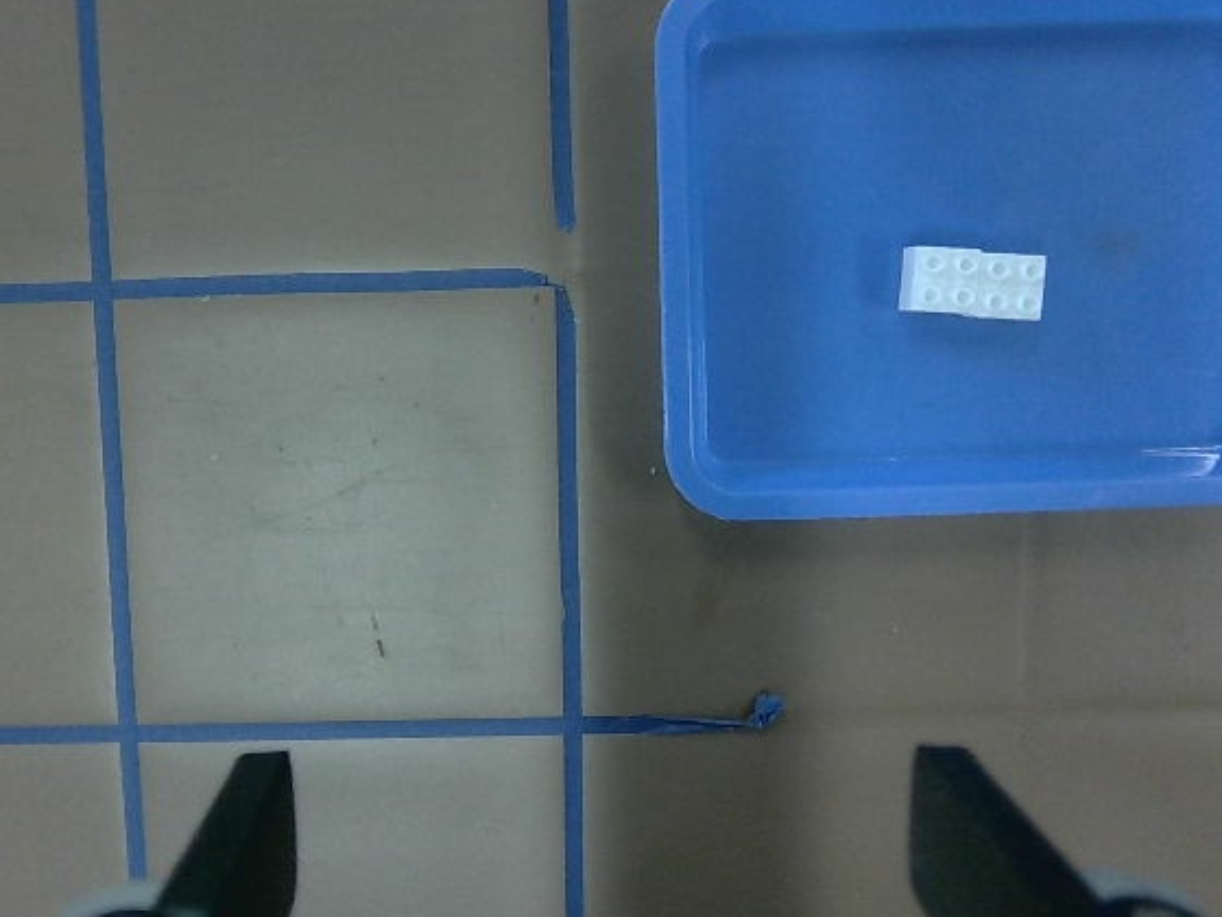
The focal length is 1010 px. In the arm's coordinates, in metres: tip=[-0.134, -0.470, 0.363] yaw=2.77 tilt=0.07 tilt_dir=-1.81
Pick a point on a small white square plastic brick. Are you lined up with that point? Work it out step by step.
Small white square plastic brick: at (967, 282)
Where the gripper would land: (565, 474)
Offset right in the image ≈ 0.198 m
Offset up in the image ≈ 0.094 m
Image right, in the arm's axes = (cos(yaw), sin(yaw)) = (cos(2.77), sin(2.77)) = (-0.932, 0.363)
Image up, in the arm's axes = (-sin(yaw), cos(yaw)) = (-0.363, -0.932)
Move = offset right * image right + offset up * image up = 0.198 * (-0.932, 0.363) + 0.094 * (-0.363, -0.932) = (-0.219, -0.016) m
Goal = tip + move = (-0.134, -0.470) + (-0.219, -0.016) = (-0.353, -0.486) m
Distance to move = sqrt((-0.219)^2 + (-0.016)^2) = 0.220 m
Lined up (within 0.02 m)? 0.220 >= 0.02, so no
